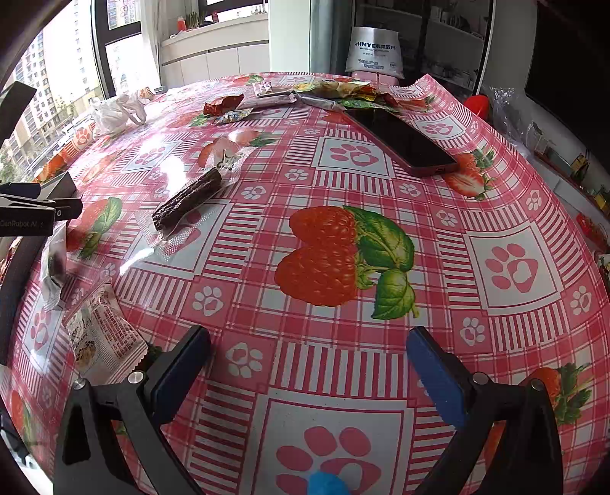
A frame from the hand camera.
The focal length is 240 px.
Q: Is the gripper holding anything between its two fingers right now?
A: No, there is nothing gripped between the fingers.
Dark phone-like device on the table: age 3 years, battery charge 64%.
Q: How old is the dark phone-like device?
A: It is 3 years old.
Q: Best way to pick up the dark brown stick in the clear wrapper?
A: Grip gently across its middle.
Q: Which one's further back, pixel x=332, y=281 or the dark phone at x=400, y=140?
A: the dark phone at x=400, y=140
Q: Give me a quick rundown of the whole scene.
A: A table with a pink and white cloth printed with strawberries and paw prints is seen from a gripper, whose two black fingers show at the bottom. Small wrapped packets and a dark phone-like device lie on the table. Windows with tall buildings outside are at the upper left, and shelves and a large dark screen are at the right.
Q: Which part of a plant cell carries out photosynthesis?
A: The chloroplast
